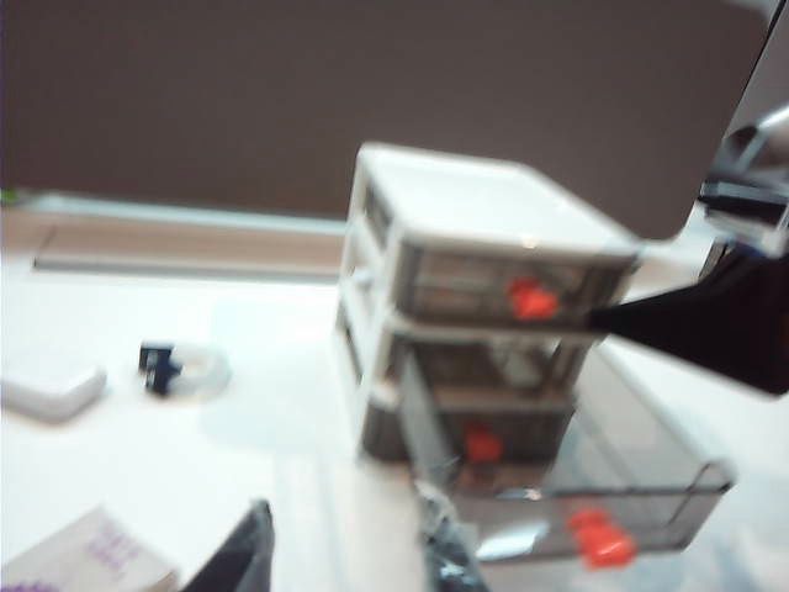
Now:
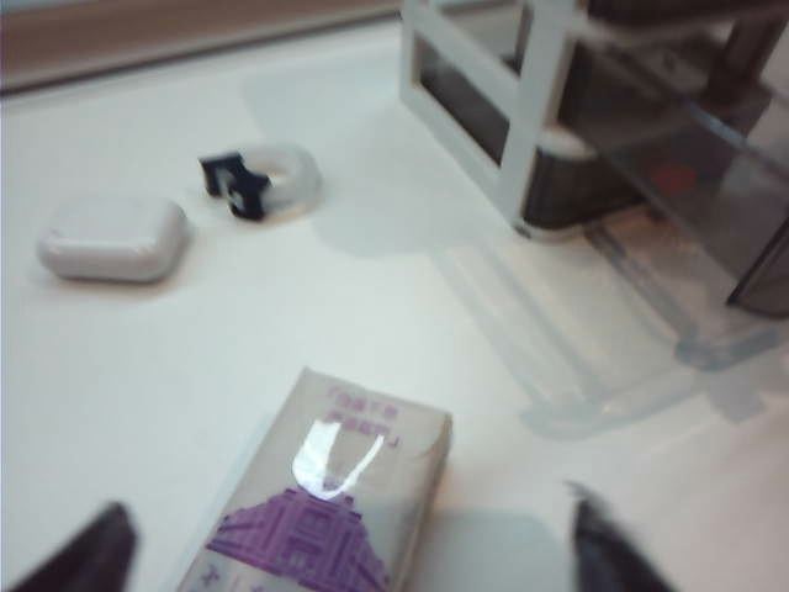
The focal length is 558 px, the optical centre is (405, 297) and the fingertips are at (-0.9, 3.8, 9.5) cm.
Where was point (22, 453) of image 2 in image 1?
out of view
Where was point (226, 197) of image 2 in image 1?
[146, 374]
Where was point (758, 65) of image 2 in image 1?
[571, 377]
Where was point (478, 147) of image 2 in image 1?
[355, 387]
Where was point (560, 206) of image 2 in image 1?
[391, 446]
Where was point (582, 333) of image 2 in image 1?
[359, 553]
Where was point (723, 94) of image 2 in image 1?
[536, 391]
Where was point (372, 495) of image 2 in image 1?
out of view
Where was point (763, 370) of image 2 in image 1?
out of view
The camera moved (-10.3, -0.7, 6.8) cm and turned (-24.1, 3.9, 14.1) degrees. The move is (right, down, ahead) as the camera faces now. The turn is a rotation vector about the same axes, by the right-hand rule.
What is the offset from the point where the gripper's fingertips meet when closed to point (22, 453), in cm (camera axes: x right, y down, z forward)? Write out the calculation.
Same point in image 1: out of view, so can't triangulate
Estimated depth ≈ 19.6 cm
Right of the camera = (x - centre x) × depth / focal length = (22 - 405) × 19.6 / 558 = -13.5 cm
Down from the camera = (y - centre y) × depth / focal length = (453 - 297) × 19.6 / 558 = 5.5 cm
From the fingertips = (right, down, depth) - fingertips = (-13.5, 5.5, 19.6) - (-0.9, 3.8, 9.5) = (-12.6, 1.7, 10.1) cm
Between the fingers? no
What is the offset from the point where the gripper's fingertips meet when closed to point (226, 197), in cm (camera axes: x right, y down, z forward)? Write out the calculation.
Same point in image 1: (146, 374)
Lens distortion: small
Corrected for the turn = (146, 374) rotated by (24.1, -3.9, -14.1) degrees = (95, 206)
Parallax in x = 95 - 226 = -131 px
Pixels from centre = 95 - 405 = -310 px
Depth = (focal length × move right - pixels from centre × move ahead) / parallax = (558 × (-10.3) - (-310) × 6.8) / (-131) = (-5747.4 - (-2108)) / (-131) = -3639.4 / (-131) = 27.8 cm
Right of the camera = (x - centre x) × depth / focal length = (226 - 405) × 27.8 / 558 = -8.9 cm
Down from the camera = (y - centre y) × depth / focal length = (197 - 297) × 27.8 / 558 = -5.0 cm
From the fingertips = (right, down, depth) - fingertips = (-8.9, -5.0, 27.8) - (-0.9, 3.8, 9.5) = (-8.0, -8.8, 18.3) cm
Between the fingers? no
